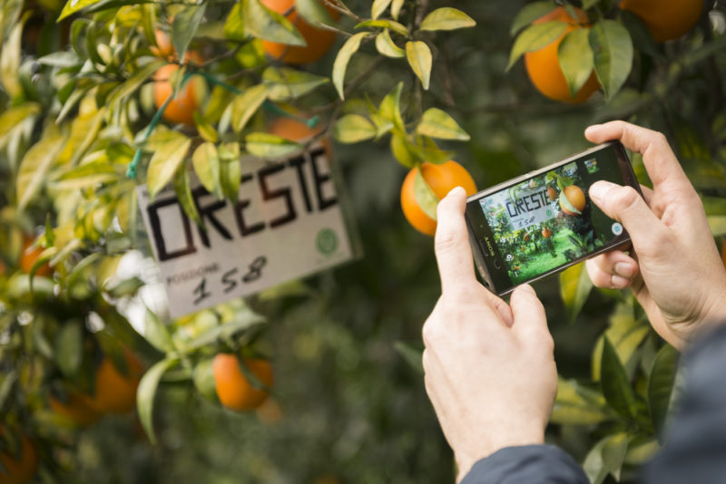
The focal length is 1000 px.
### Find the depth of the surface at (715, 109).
99.2 cm.

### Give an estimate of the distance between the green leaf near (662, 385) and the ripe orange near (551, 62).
28.9 cm.

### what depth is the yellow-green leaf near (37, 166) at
102.6 cm.

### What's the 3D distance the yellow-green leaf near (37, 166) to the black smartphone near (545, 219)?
54.1 cm.

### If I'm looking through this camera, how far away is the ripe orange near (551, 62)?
86.0 cm.

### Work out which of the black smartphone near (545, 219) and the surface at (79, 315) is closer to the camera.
The black smartphone near (545, 219).

